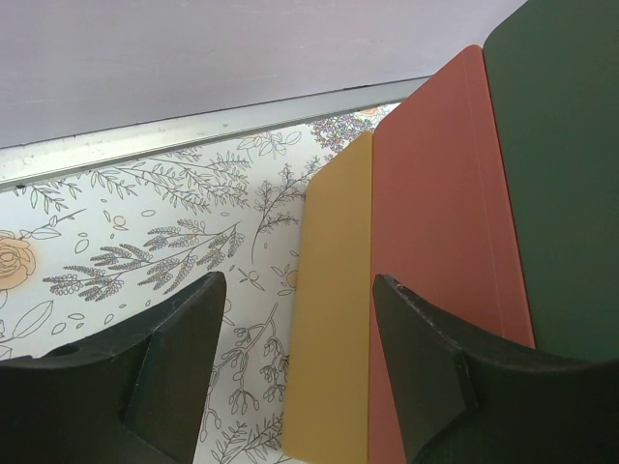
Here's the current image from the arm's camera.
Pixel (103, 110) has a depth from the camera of 22 cm.
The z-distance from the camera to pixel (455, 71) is 18 cm.
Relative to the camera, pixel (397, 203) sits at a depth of 19 cm.
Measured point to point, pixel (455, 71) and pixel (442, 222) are 8 cm apart.
